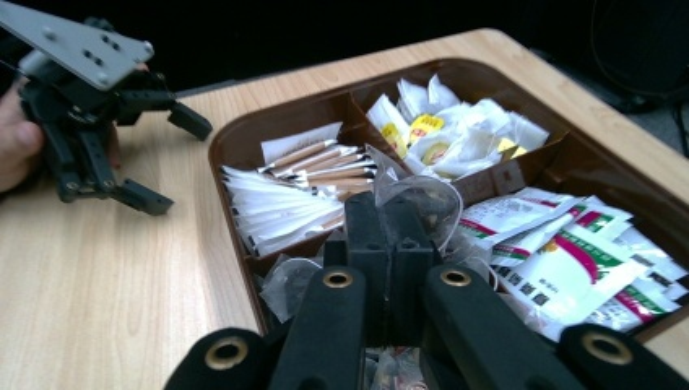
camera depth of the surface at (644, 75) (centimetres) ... 126.2
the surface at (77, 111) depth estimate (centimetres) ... 26.1
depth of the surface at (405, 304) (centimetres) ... 8.2
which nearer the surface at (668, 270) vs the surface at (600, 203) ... surface at (668, 270)
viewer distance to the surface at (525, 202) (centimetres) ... 24.7
